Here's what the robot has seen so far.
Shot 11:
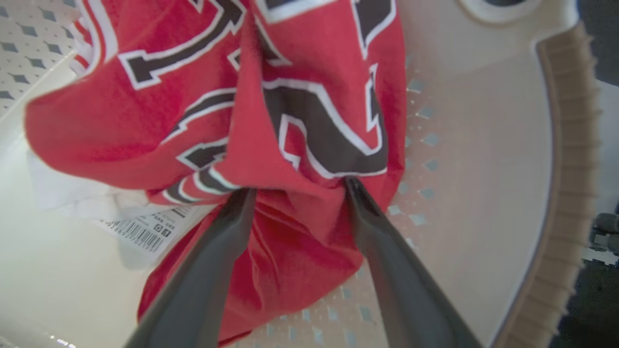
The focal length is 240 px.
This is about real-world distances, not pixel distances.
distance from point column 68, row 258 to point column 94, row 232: 0.9 inches
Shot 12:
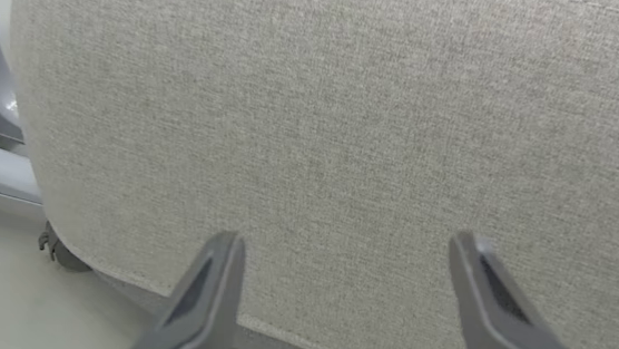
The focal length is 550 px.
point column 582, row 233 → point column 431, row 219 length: 2.4 inches
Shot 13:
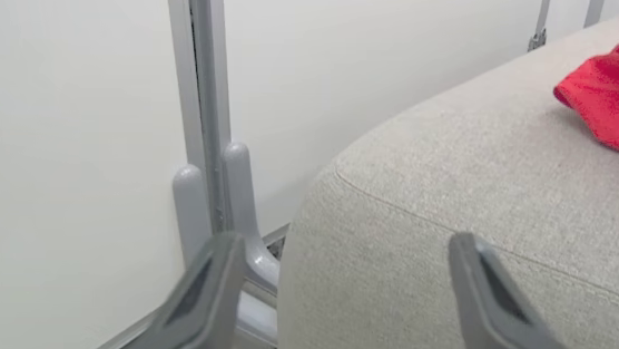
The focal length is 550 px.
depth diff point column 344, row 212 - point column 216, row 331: 12.5 inches
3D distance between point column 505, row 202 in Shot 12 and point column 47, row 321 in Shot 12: 15.9 inches
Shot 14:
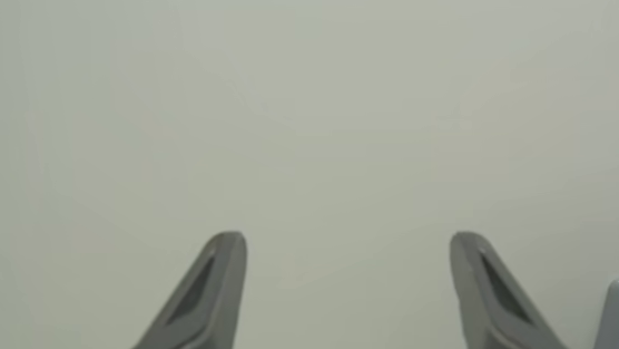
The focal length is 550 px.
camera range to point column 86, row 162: 24.0 inches
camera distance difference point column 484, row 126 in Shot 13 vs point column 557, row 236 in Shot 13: 4.7 inches
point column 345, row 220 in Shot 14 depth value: 26.5 inches
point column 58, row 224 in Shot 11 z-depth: 5.7 inches
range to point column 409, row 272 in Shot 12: 9.7 inches
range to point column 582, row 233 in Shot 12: 7.9 inches
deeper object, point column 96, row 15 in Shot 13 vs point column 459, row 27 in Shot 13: Point column 459, row 27 in Shot 13
